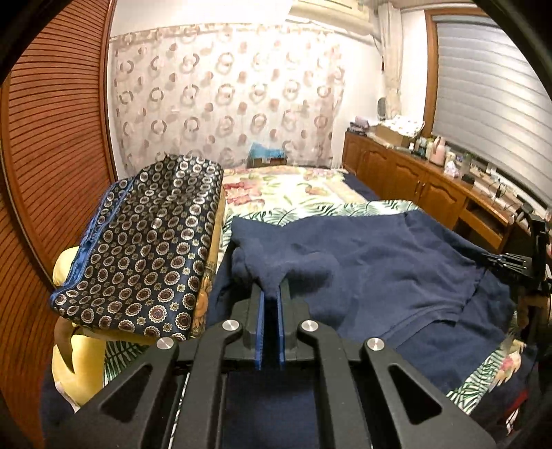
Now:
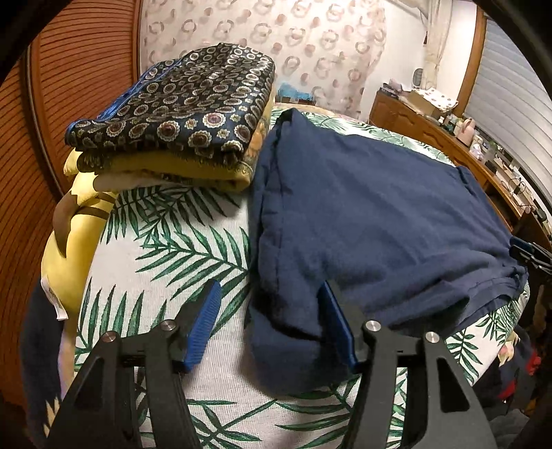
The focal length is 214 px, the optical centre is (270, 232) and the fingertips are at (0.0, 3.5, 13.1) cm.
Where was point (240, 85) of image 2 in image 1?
[179, 241]
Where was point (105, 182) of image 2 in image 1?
[91, 333]
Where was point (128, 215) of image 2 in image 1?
[118, 366]
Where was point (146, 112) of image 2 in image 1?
[107, 279]
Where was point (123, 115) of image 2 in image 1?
[89, 279]
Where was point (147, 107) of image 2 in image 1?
[107, 273]
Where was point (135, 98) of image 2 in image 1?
[95, 253]
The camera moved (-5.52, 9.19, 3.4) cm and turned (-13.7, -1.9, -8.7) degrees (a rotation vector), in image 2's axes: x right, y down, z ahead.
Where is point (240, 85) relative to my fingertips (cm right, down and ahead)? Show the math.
In image 1: (179, 241)
Lens distortion: too large to triangulate
Depth by eye ≈ 17.7 cm
Right of the camera ≈ -3.0 cm
Down from the camera ≈ -14.9 cm
Offset = (right, down, depth) - fingertips = (-3.0, -14.9, 17.7) - (0.0, 3.5, 13.1) = (-3.0, -18.4, 4.6) cm
Is that point where the fingertips would close? no
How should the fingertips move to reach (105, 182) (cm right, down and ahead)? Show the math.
In image 1: (91, 333)
Lens distortion: too large to triangulate
Depth by eye ≈ 15.3 cm
Right of the camera ≈ -15.6 cm
Down from the camera ≈ -4.7 cm
Offset = (right, down, depth) - fingertips = (-15.6, -4.7, 15.3) - (0.0, 3.5, 13.1) = (-15.6, -8.2, 2.2) cm
Is that point where the fingertips would close? no
